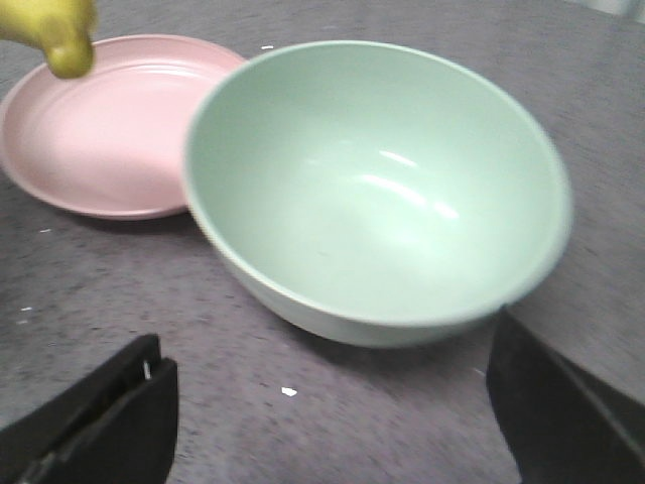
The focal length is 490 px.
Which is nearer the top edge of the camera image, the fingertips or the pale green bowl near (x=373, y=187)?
The pale green bowl near (x=373, y=187)

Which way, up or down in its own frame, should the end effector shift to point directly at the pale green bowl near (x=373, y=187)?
Down

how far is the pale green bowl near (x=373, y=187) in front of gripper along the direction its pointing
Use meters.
0.243 meters

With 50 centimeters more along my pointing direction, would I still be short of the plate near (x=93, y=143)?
No

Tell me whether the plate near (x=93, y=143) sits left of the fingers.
Yes

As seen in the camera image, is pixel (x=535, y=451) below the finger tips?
Yes

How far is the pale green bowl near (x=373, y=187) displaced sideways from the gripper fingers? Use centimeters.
Right: 3.4 centimeters

